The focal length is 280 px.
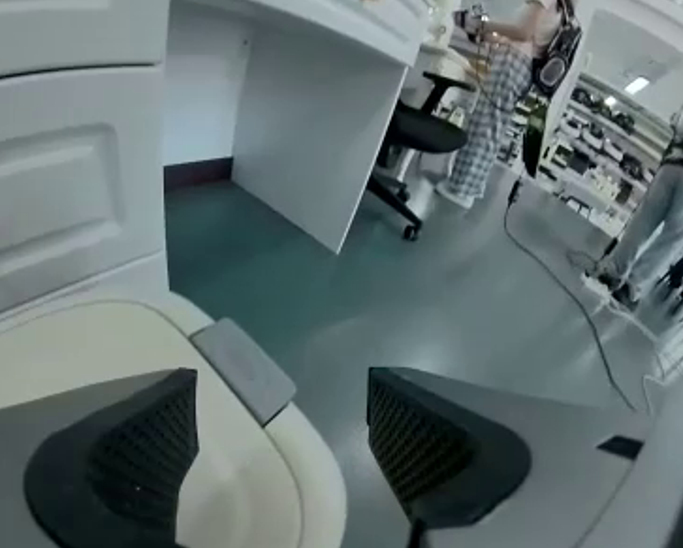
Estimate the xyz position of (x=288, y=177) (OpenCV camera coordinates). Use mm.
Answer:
(-190, -355, 996)

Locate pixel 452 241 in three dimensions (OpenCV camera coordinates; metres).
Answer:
(0.564, -0.150, 1.426)

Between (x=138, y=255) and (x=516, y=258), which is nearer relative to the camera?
(x=138, y=255)

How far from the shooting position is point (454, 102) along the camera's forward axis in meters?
1.660

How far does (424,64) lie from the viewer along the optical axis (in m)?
1.199

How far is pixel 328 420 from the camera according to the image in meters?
0.624

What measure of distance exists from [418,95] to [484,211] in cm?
101.2

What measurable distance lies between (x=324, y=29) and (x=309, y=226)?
0.742 metres

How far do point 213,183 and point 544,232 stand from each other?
7.889 feet

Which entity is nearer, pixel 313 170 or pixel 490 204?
pixel 313 170

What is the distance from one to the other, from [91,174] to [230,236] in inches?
28.96

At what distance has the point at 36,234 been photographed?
7.13 inches

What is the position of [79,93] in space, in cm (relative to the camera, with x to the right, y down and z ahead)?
(-21.5, -14.6, 14.4)

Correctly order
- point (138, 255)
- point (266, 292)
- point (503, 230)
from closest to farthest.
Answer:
point (138, 255) < point (266, 292) < point (503, 230)

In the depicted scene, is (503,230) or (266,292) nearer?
(266,292)

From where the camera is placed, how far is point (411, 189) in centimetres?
180.6

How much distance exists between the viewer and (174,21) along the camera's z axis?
567 mm

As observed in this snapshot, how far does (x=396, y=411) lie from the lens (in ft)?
0.283

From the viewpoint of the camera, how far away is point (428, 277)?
1.131 m

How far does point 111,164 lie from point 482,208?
2.208m

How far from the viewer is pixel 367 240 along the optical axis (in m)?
1.181

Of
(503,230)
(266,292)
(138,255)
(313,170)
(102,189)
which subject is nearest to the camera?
(102,189)

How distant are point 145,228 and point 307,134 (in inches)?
28.39
